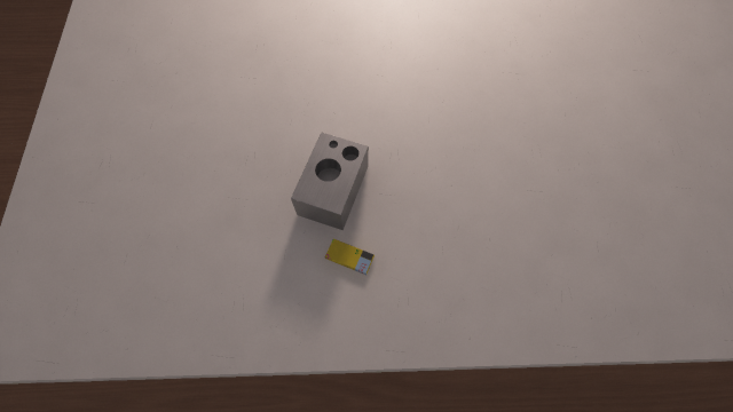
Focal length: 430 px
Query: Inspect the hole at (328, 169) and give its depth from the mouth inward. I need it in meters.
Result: 0.023
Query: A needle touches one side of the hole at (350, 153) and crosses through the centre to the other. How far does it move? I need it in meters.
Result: 0.020
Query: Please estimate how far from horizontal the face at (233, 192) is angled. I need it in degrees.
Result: 0
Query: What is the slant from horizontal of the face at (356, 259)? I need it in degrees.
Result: 0
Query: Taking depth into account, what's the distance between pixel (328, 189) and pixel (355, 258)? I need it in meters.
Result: 0.086
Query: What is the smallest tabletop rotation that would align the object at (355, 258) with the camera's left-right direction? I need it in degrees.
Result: 22
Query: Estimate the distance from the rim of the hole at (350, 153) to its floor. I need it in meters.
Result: 0.020
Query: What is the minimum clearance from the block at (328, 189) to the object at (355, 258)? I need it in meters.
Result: 0.015
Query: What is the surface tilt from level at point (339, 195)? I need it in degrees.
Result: 0
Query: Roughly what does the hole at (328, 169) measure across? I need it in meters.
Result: 0.030
